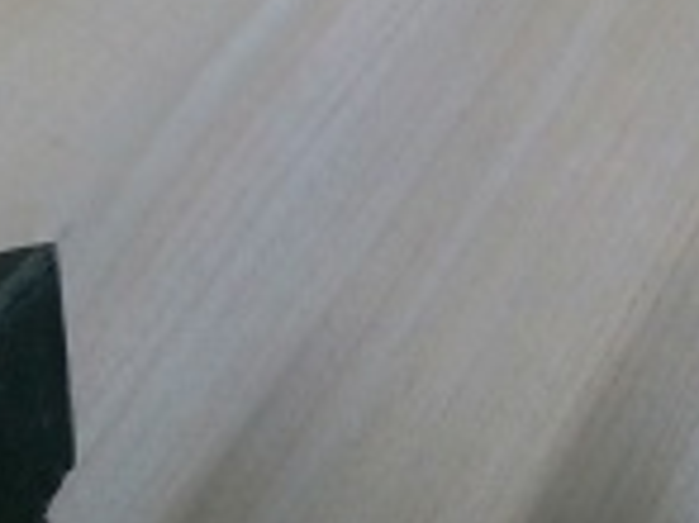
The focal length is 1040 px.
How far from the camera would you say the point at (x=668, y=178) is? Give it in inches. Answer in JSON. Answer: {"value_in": 5.6}
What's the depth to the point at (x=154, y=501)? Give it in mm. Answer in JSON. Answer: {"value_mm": 125}
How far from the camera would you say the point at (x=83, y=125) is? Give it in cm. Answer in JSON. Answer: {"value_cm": 14.6}
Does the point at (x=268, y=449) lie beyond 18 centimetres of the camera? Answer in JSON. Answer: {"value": false}
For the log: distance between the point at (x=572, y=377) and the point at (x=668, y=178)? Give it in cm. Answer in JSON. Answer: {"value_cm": 3.3}
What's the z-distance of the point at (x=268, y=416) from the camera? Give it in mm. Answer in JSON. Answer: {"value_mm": 129}
